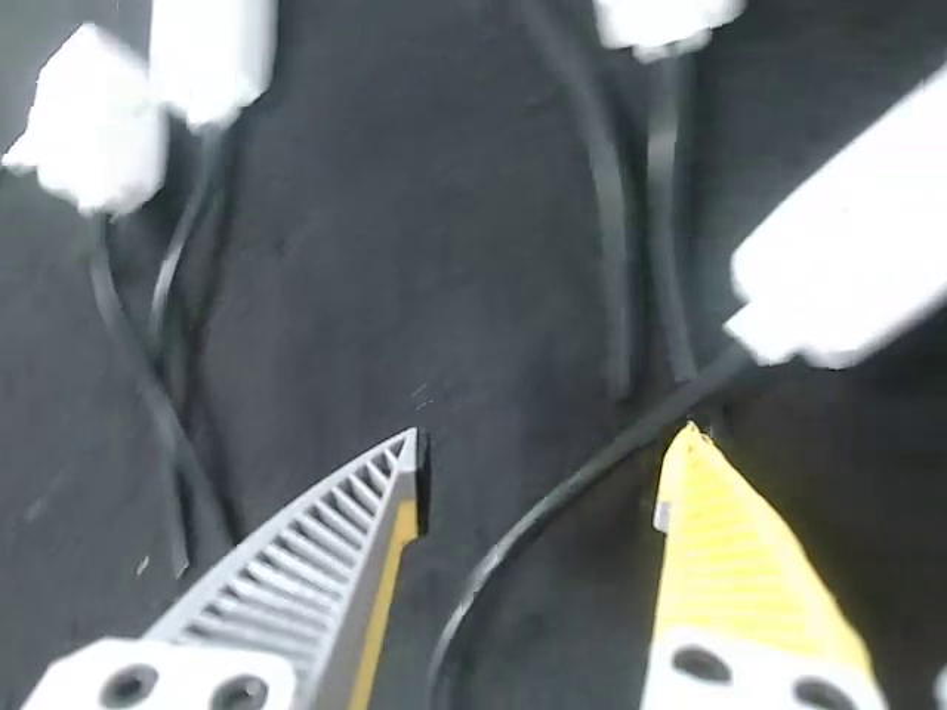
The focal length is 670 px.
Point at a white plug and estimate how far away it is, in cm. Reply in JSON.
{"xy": [857, 253], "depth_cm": 12.2}
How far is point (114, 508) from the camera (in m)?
0.194
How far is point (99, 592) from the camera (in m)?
0.190
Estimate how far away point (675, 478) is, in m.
0.110
